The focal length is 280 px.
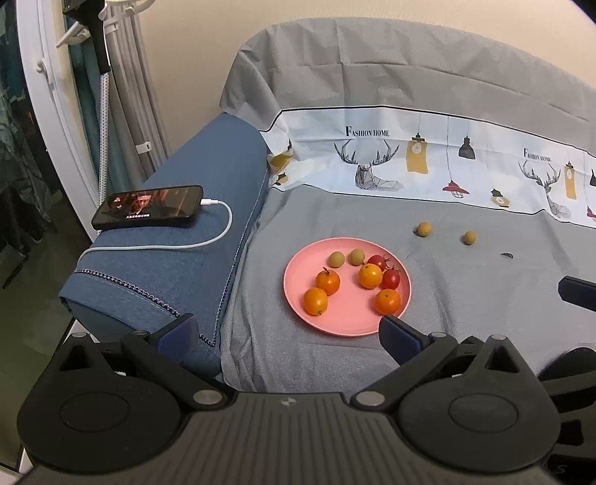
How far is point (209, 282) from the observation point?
1.134 feet

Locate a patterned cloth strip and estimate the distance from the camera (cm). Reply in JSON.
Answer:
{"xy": [428, 164], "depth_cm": 68.5}

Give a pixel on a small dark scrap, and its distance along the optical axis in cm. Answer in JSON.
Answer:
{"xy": [507, 254], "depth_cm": 44.8}

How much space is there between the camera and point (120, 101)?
0.615m

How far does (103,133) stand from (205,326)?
62.2 cm

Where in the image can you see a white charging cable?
[230, 218]

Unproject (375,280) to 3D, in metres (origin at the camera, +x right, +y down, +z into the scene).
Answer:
(0.129, 0.048, 0.410)

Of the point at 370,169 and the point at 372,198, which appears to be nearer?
the point at 372,198

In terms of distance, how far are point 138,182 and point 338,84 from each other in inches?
27.26

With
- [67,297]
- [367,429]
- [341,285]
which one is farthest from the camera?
[341,285]

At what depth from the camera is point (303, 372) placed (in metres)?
0.331

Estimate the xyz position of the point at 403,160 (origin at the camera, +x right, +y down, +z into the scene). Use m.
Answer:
(0.315, -0.247, 0.700)

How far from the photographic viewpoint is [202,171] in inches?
17.55

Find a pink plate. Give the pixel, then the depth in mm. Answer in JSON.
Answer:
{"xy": [335, 324], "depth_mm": 379}

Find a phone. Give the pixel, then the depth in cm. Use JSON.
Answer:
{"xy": [148, 211], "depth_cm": 32.9}

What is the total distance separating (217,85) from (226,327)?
856mm

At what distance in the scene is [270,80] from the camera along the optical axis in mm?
638

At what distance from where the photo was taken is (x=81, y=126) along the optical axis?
679mm

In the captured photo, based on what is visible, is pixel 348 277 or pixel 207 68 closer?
pixel 348 277

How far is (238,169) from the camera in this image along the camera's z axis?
50.1 cm

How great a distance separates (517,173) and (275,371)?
0.864 meters

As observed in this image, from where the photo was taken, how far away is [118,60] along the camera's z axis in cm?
51.7
